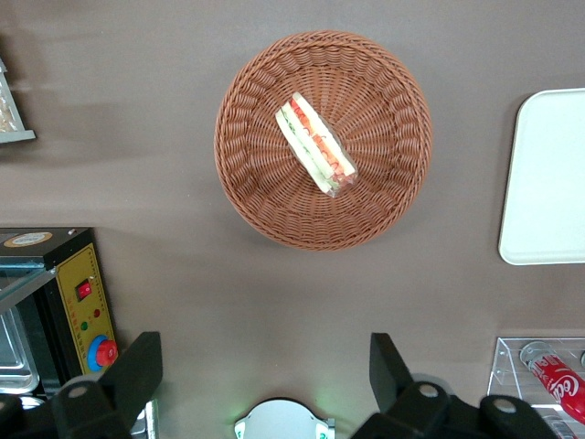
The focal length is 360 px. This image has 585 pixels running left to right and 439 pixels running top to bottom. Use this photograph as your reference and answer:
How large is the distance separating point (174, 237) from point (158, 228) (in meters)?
0.029

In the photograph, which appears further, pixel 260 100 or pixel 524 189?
pixel 524 189

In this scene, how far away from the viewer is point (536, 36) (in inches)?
18.53

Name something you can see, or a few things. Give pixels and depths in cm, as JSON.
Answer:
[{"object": "sandwich", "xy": [315, 145], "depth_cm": 43.6}, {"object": "basket", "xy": [248, 183], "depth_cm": 52.9}, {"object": "black control box", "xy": [83, 303], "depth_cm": 55.8}]

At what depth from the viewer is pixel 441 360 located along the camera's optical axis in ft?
2.140

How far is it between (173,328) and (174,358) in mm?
67

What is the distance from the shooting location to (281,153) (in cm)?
52.0

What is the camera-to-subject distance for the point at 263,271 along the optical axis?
607 millimetres

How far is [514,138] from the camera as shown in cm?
51.3

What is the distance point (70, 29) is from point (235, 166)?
29.7 centimetres

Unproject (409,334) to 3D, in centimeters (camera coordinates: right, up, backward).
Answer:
(20.5, -19.8, -63.6)

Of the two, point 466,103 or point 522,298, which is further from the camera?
point 522,298

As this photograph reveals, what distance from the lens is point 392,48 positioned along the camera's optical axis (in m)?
0.483

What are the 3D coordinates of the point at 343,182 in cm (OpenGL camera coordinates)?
(5.7, 4.9, -41.8)

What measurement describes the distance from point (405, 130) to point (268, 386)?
0.531 meters

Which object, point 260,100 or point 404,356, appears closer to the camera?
point 260,100

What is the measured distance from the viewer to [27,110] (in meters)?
0.533

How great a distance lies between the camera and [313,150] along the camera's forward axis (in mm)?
435
